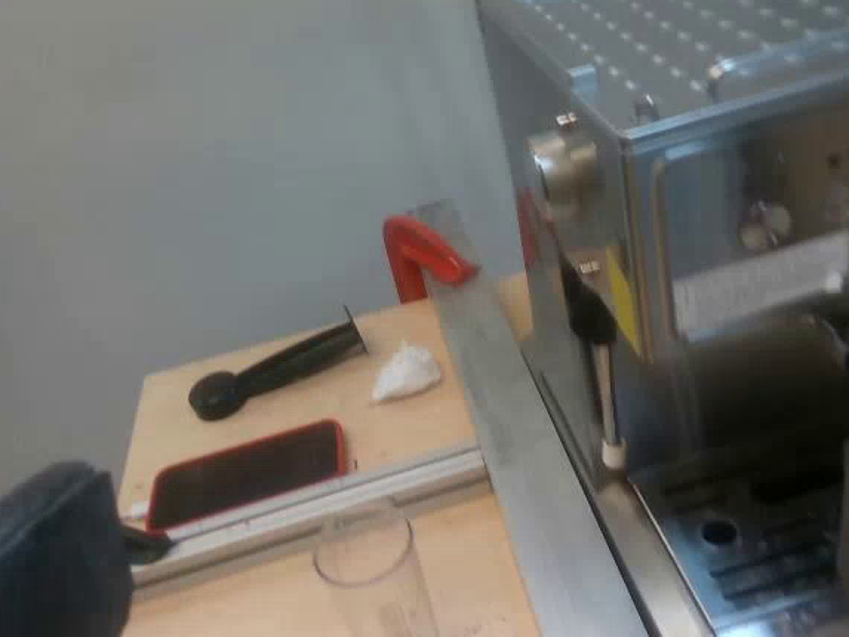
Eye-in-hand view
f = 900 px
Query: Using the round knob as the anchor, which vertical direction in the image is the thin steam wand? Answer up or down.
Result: down
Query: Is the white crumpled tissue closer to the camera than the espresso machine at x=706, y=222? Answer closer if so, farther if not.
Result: farther
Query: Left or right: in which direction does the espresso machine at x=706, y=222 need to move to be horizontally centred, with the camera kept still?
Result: left
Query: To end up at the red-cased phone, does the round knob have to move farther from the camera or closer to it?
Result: farther
